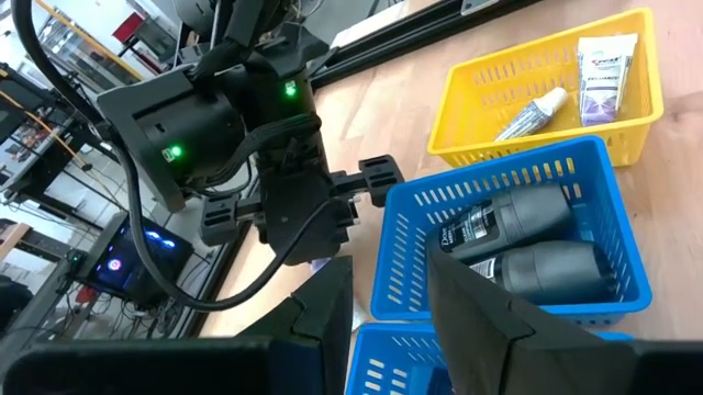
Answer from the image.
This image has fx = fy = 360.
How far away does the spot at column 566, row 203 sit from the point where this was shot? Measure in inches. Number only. 8.7
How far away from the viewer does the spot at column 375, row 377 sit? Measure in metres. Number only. 0.229
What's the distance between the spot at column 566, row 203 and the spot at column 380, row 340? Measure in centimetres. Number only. 14.7
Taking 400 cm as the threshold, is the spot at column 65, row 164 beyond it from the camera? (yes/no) No
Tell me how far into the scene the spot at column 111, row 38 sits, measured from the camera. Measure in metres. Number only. 4.942
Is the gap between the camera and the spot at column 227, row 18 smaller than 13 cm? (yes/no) No
